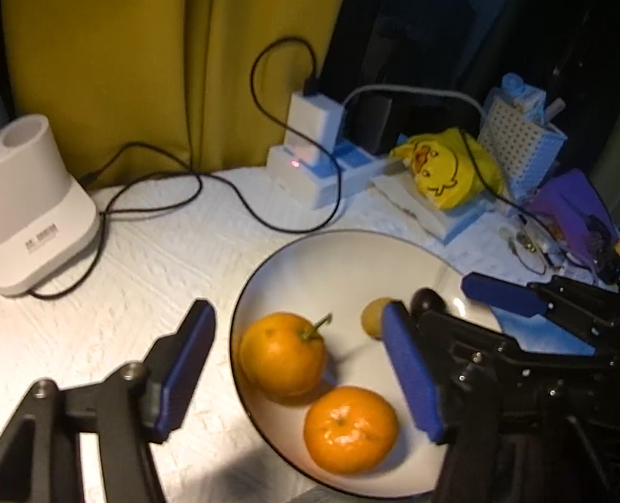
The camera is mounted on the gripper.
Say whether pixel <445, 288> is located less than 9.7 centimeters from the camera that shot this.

Nope

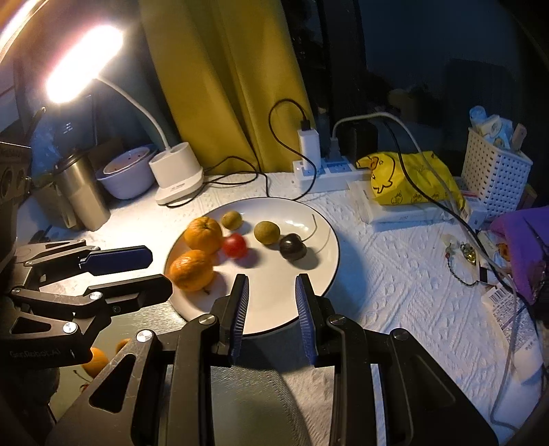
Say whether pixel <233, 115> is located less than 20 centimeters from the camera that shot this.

Nope

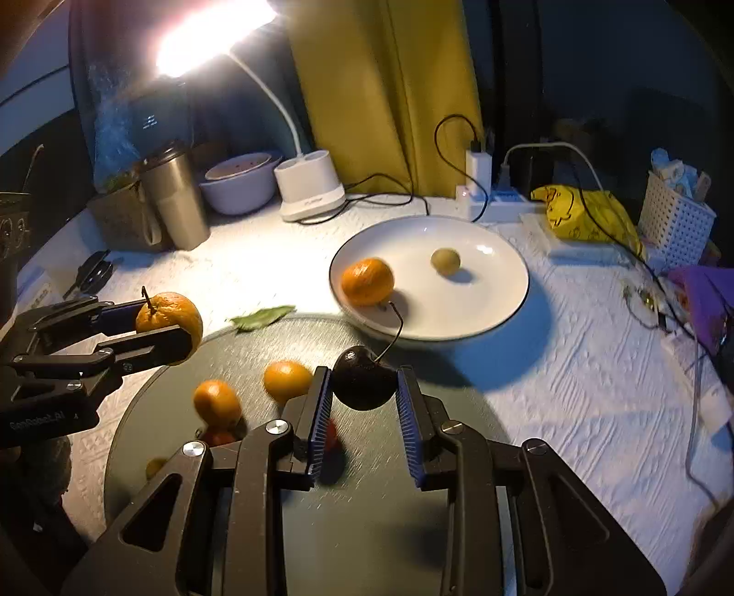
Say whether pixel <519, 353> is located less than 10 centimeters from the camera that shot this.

Nope

